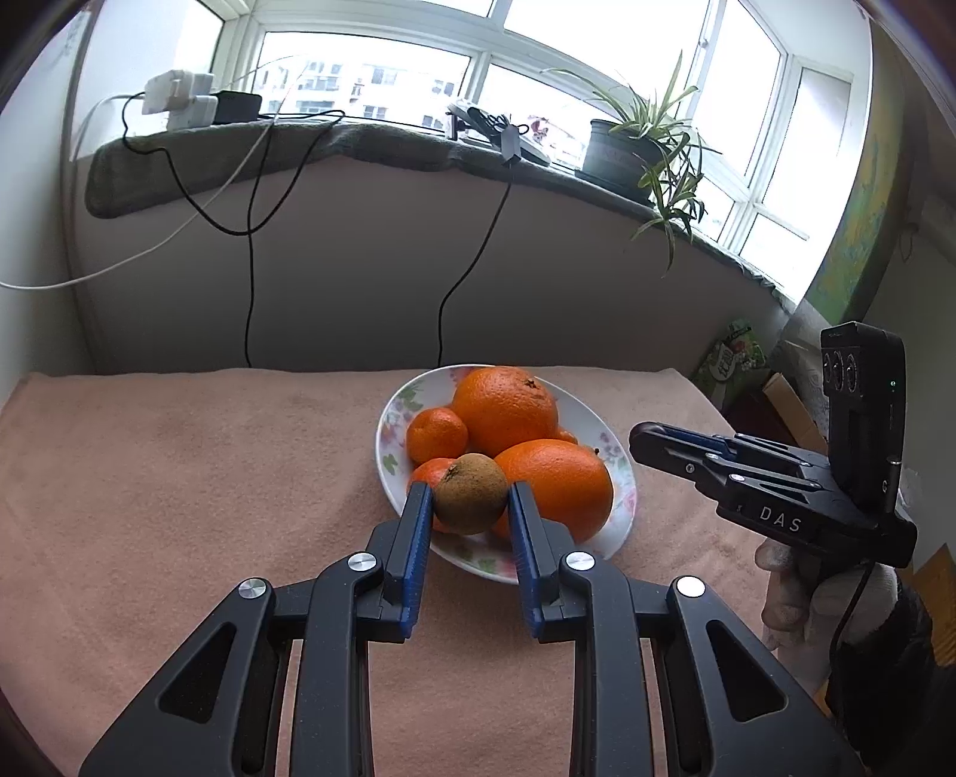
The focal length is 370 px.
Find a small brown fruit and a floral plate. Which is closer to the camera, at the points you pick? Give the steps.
Small brown fruit: at (469, 502), depth ≈ 11.5 cm
Floral plate: at (483, 554), depth ≈ 18.4 cm
Comparison: 11.5 < 18.4
Answer: small brown fruit
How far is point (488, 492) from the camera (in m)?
0.117
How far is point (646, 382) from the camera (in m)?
0.431
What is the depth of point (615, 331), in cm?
59.6
